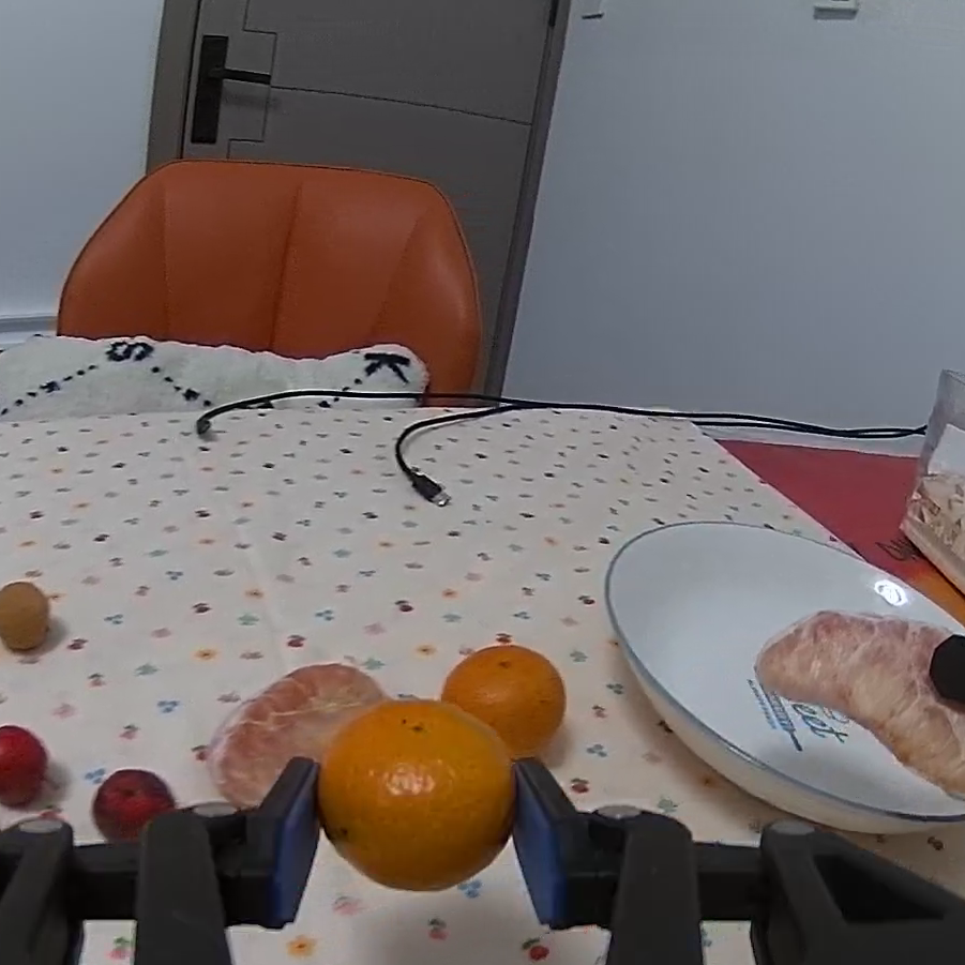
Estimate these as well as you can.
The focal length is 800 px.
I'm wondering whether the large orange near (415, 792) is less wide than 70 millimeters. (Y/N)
Y
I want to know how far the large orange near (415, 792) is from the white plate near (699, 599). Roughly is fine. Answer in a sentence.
The segment joining the large orange near (415, 792) and the white plate near (699, 599) has a length of 269 millimeters.
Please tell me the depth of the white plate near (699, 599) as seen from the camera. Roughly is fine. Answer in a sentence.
Looking through the camera, the white plate near (699, 599) is about 362 millimeters away.
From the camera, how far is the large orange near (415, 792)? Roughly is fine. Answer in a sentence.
From the lens, the large orange near (415, 792) is about 130 millimeters away.
